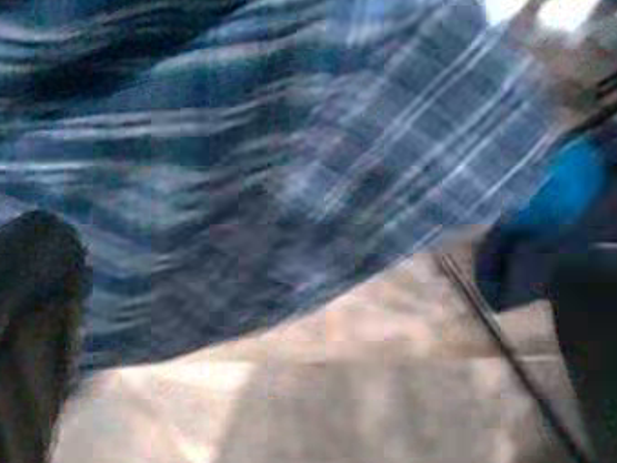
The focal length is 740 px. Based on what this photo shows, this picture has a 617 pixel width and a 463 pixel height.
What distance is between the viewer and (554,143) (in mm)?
218

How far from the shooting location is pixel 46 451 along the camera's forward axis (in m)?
0.084

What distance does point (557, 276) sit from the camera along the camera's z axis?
109 millimetres

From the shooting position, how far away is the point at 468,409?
1134 millimetres

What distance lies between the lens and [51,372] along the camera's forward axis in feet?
0.269

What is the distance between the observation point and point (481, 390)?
1166 mm

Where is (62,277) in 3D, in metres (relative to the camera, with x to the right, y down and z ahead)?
(-0.028, 0.005, 0.083)

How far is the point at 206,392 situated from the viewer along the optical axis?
90.8 cm

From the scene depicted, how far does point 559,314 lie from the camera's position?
10.8 centimetres

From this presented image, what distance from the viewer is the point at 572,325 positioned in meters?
0.103
